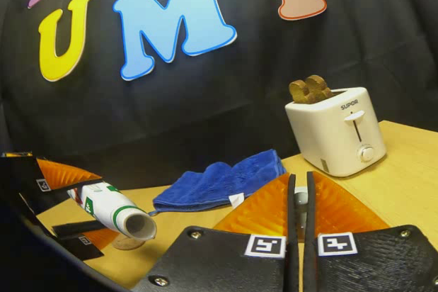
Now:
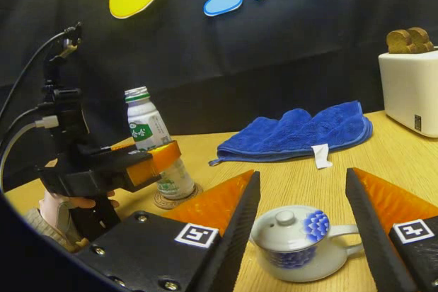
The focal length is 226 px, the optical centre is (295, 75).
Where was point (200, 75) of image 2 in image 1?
[127, 136]
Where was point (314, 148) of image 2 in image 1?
[231, 198]
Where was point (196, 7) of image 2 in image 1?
[115, 70]
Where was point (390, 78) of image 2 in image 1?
[296, 126]
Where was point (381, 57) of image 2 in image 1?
[286, 107]
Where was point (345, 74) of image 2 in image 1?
[258, 124]
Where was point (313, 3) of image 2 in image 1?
[220, 59]
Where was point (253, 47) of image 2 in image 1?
[169, 108]
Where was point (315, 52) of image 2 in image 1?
[226, 106]
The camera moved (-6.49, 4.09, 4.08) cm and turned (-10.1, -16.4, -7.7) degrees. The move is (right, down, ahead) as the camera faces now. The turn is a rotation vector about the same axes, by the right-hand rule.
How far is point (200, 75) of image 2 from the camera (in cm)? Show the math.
In image 1: (127, 136)
Lens distortion: too large to triangulate
Estimated depth ≈ 56.6 cm
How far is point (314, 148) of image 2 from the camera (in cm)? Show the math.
In image 1: (231, 198)
Lens distortion: too large to triangulate
Estimated depth ≈ 35.1 cm
